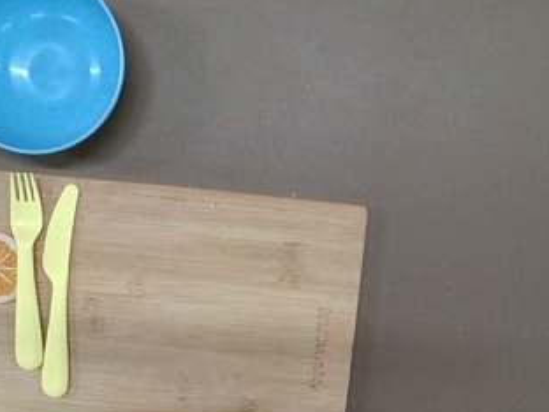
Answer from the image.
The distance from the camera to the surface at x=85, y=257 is 54.8 cm.
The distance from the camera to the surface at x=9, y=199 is 54.6 cm.
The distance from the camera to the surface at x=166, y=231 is 54.6 cm.
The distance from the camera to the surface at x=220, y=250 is 54.6 cm.
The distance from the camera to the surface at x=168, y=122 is 55.7 cm.
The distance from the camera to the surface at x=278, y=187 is 55.7 cm.
